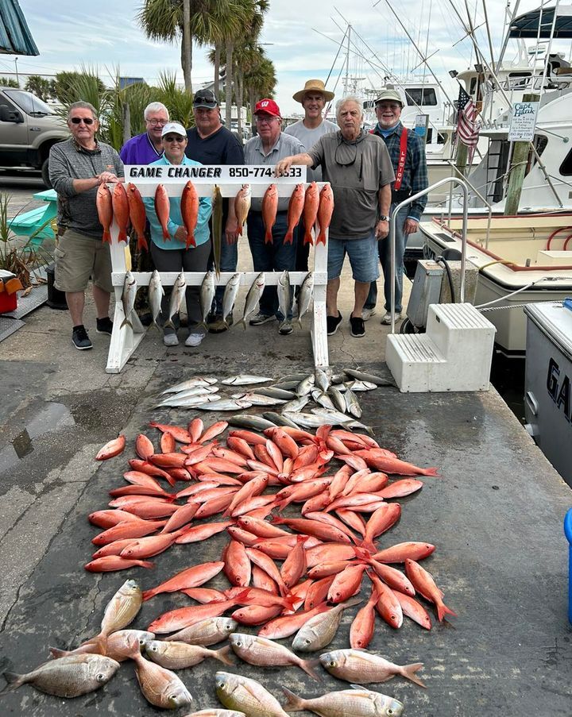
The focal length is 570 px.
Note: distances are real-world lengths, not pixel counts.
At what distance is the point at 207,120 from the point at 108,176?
1.18m

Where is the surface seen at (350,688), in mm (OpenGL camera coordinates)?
(242, -1231, -2143)

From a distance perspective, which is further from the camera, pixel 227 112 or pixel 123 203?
pixel 227 112

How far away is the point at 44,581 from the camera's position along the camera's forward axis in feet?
8.82

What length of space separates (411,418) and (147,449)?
6.16ft

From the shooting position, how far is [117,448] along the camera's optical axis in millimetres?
3748

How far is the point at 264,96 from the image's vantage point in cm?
6512

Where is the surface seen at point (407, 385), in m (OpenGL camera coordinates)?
(0.96, -0.21, -4.55)

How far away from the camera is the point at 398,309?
6309 mm

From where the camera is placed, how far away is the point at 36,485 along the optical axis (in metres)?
3.46

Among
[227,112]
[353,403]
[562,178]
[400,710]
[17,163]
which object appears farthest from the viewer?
[227,112]

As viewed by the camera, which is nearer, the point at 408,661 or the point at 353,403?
the point at 408,661

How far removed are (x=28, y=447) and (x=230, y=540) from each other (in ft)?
5.75

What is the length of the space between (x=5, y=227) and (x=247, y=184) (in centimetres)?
409

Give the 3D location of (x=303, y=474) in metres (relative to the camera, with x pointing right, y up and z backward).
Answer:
(0.11, -0.69, -3.42)

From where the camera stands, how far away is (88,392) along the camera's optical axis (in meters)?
4.66

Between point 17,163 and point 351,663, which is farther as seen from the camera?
point 17,163

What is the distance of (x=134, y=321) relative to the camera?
5.63 meters

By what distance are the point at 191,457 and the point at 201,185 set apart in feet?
8.07

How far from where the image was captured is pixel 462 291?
5.18 m

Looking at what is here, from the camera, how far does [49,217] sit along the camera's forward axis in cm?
872

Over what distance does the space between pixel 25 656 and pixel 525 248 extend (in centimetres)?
838

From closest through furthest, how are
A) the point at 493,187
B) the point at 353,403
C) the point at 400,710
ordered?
the point at 400,710 < the point at 353,403 < the point at 493,187
